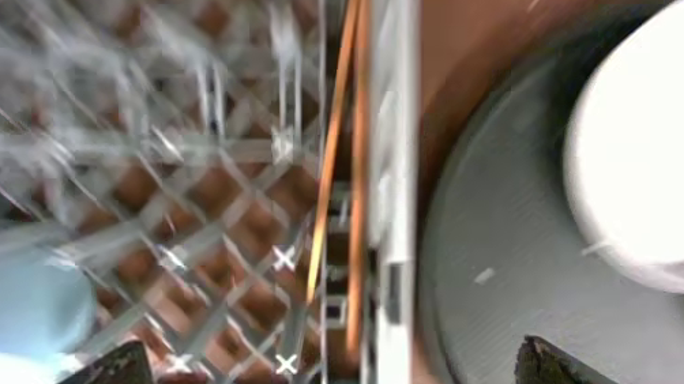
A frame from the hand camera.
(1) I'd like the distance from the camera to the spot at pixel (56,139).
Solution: 12.3 inches
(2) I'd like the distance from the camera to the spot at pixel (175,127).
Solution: 12.5 inches
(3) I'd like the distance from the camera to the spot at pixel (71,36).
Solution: 12.3 inches
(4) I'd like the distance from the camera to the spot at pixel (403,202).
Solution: 8.8 inches
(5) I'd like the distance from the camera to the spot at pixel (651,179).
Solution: 13.0 inches
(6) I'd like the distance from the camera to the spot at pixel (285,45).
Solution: 12.5 inches
